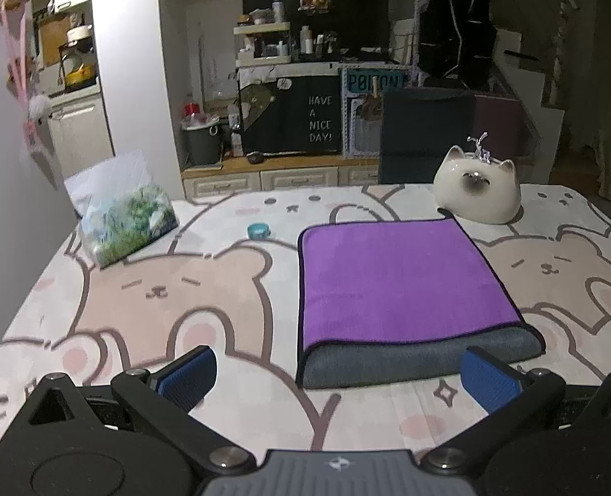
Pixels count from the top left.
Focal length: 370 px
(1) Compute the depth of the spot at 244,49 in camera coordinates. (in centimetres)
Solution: About 195.6 cm.
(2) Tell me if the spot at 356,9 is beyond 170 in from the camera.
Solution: No.
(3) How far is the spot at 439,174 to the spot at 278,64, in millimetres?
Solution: About 1661 mm.
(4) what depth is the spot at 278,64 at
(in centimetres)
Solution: About 198.7 cm.
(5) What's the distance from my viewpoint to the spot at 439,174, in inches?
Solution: About 26.9 in.
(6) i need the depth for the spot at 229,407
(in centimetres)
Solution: About 36.0 cm.
